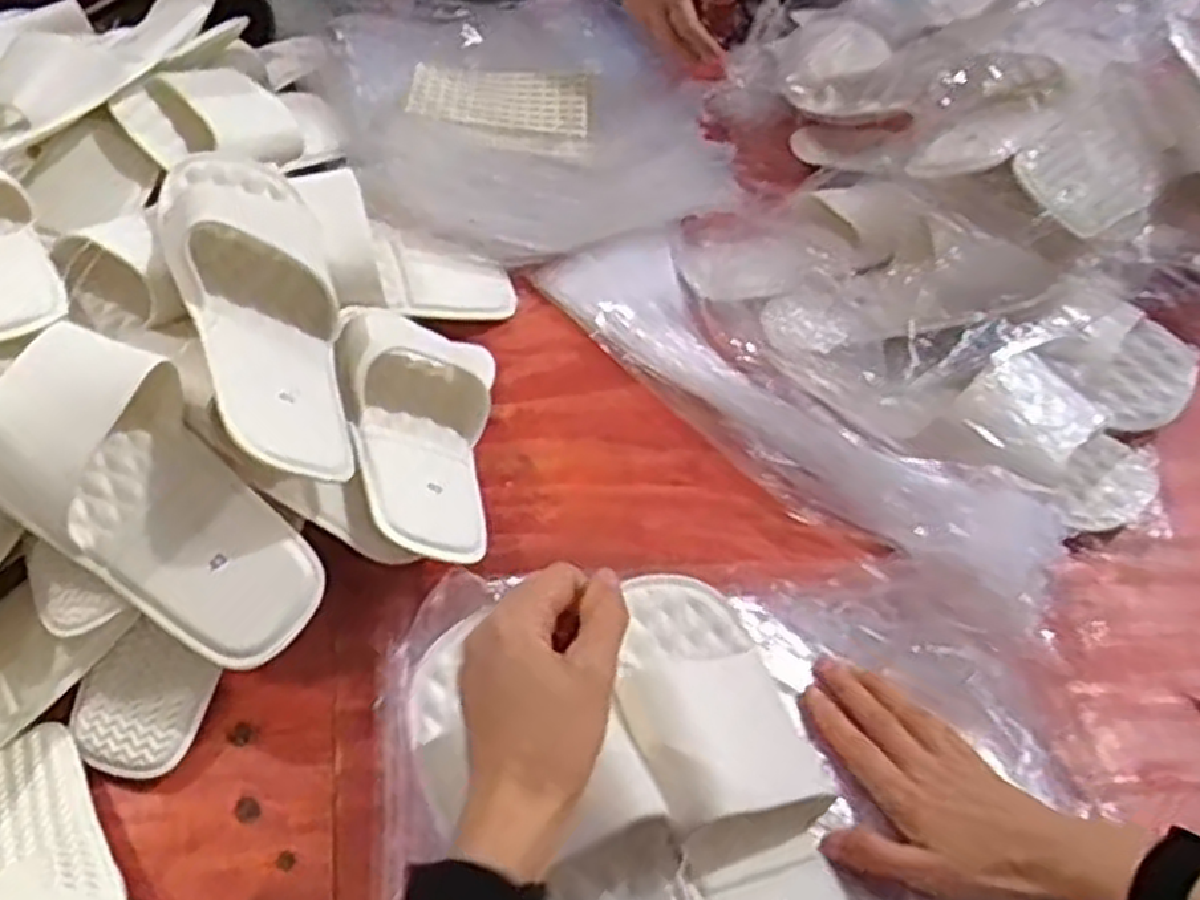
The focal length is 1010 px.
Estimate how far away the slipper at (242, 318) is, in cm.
65.4
